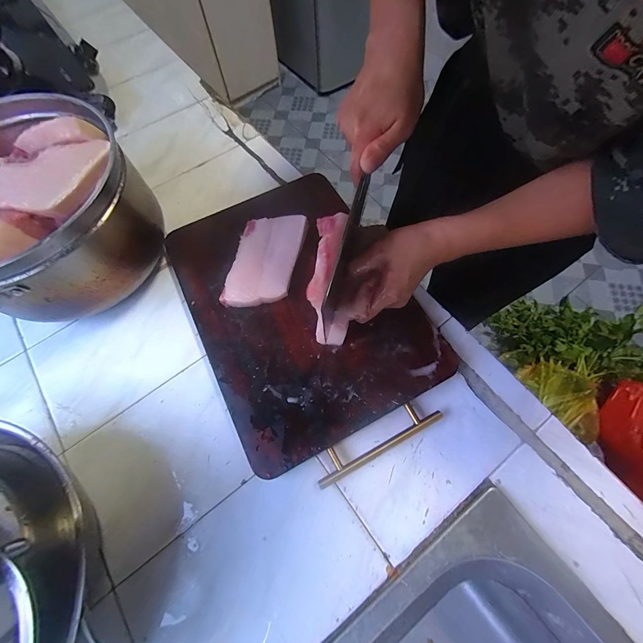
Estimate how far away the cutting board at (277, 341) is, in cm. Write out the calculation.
Edges: (238, 204), (362, 428)
Actual size ≈ 33.1 cm
Apparent size = sqrt((362 - 238)^2 + (428 - 204)^2) = 256 px
Focal length ≈ 300 px
Distance = focal length * actual size / apparent size = 300 * 33.1 / 256 = 38.8 cm
